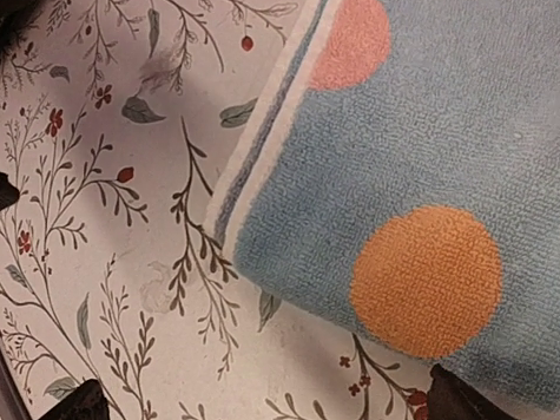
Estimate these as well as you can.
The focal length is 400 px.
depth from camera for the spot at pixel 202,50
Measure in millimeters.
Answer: Approximately 177 millimeters.
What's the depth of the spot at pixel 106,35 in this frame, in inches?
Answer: Roughly 8.3 inches.
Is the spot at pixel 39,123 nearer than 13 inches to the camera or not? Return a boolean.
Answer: True
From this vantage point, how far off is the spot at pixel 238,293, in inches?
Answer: Looks like 5.9 inches.
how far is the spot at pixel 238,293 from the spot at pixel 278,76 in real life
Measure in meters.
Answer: It's about 0.083 meters.
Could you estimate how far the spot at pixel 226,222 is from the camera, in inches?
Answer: 5.5 inches.
